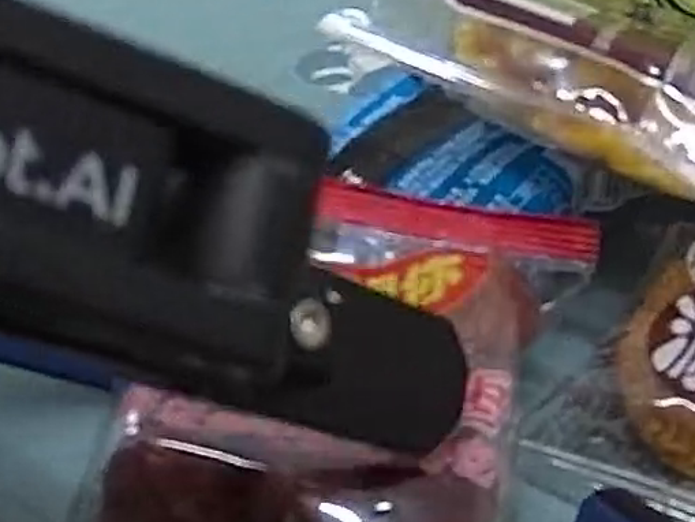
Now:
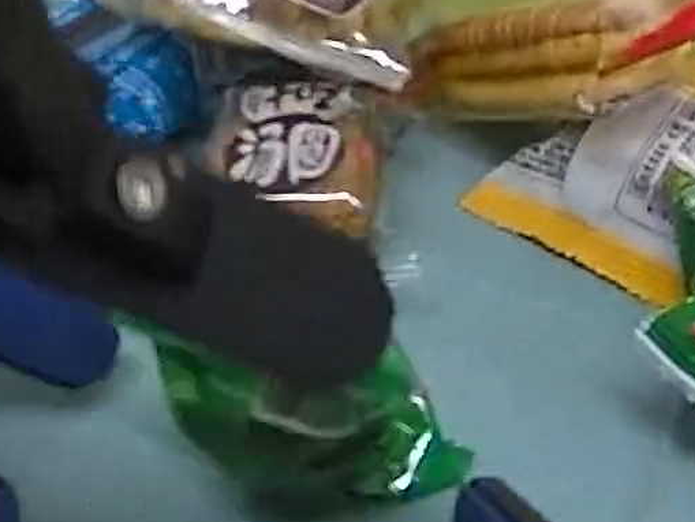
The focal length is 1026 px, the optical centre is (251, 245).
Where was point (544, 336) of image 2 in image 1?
out of view
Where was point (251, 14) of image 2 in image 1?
out of view
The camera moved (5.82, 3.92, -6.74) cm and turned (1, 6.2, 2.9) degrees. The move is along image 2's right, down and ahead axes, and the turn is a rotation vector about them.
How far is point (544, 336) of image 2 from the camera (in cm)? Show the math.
Match in image 1: out of view, so can't triangulate
Depth by eye ≈ 20.8 cm
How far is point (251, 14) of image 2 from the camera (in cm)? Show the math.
Match in image 1: out of view, so can't triangulate
Depth by eye ≈ 23.0 cm
